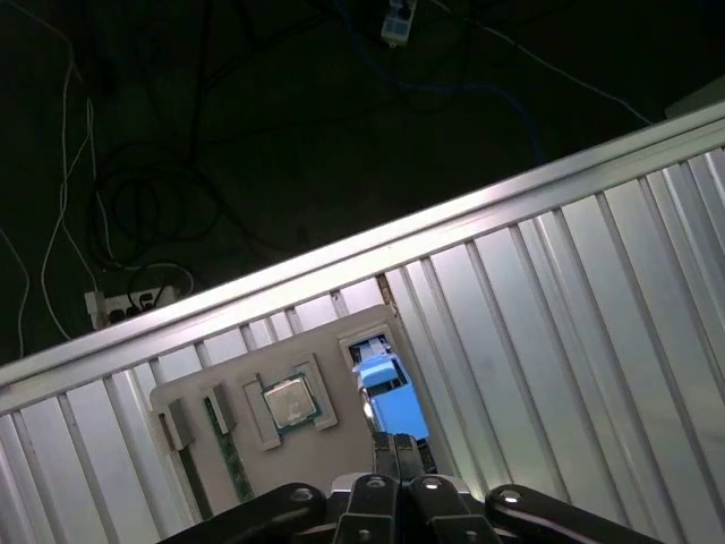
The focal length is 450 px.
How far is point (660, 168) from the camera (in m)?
0.381
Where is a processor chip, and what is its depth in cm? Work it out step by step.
Location: (290, 401)
Edges: (282, 381), (299, 423)
Size in pixels = sqrt((299 - 282)^2 + (423 - 381)^2) = 45 px
Real size ≈ 3.6 cm
Distance = focal length * real size / size in pixels = 450 * 3.6 / 45 = 36.0 cm
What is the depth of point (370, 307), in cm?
36.7
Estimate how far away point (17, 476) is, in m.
0.361
